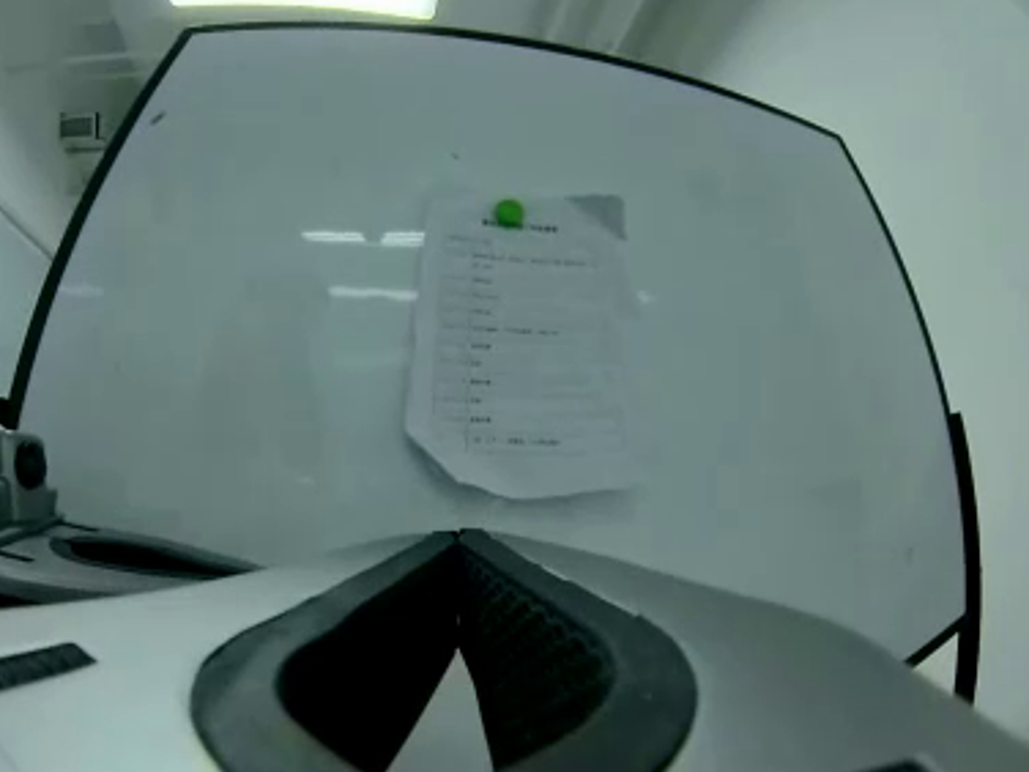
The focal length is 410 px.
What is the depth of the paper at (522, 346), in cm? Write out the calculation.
Real size ≈ 20.7 cm
Edges: (411, 346), (633, 346)
Size in pixels = 633 - 411 = 222 px
Distance = focal length * real size / size in pixels = 410 * 20.7 / 222 = 38.2 cm
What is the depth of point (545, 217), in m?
0.420
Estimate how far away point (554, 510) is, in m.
0.315
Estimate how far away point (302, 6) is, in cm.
145.8
